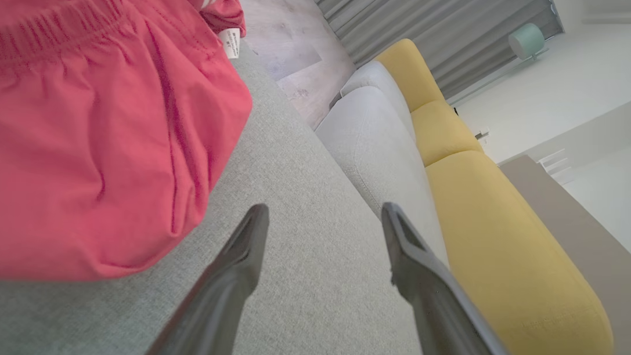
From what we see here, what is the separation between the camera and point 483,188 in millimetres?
1214

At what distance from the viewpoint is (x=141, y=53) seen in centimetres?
13.7

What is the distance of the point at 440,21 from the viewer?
10.229 feet

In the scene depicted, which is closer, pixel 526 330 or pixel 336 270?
pixel 336 270

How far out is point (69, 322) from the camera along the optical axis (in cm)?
11.1

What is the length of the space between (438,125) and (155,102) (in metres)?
2.180

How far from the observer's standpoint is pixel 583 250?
40.49 inches

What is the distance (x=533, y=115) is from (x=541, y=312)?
1822 mm

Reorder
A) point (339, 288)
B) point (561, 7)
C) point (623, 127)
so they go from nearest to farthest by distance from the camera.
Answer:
1. point (339, 288)
2. point (623, 127)
3. point (561, 7)

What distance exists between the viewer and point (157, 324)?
5.28 inches

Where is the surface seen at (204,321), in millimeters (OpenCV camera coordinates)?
(-25, 32, 62)

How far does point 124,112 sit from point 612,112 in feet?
7.535

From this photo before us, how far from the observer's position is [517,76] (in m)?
2.715

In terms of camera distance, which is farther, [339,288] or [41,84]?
[339,288]

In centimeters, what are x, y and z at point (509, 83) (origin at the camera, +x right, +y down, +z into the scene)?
(188.6, -92.0, 269.8)

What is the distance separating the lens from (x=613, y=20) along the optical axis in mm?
2396

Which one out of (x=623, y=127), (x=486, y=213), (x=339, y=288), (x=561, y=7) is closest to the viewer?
(x=339, y=288)

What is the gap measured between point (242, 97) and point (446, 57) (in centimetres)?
369.5

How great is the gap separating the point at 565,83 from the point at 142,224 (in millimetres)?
2855

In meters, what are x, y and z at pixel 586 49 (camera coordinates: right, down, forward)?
(2.319, -1.110, 2.303)

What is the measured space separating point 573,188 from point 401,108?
1.145 m

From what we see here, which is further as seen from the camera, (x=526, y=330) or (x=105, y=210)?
(x=526, y=330)

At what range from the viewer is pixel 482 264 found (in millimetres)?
886
